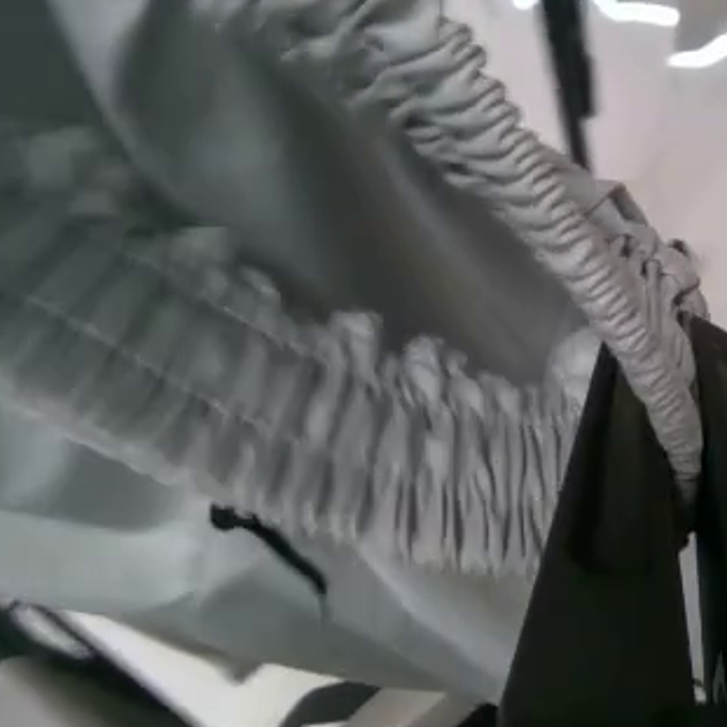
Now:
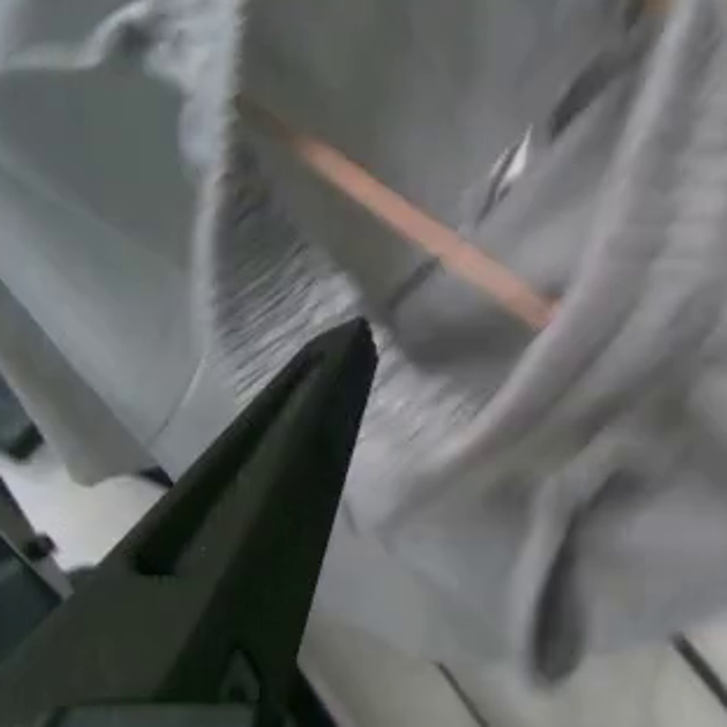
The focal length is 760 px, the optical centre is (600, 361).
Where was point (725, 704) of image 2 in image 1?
out of view
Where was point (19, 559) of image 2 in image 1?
out of view
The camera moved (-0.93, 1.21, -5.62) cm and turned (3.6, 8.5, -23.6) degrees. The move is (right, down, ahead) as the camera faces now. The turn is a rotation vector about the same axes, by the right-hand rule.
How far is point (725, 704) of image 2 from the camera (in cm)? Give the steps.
Same point in image 1: out of view, so can't triangulate
Depth by eye ≈ 102.4 cm
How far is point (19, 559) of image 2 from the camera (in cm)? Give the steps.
Same point in image 1: out of view, so can't triangulate
Depth by eye ≈ 29.8 cm
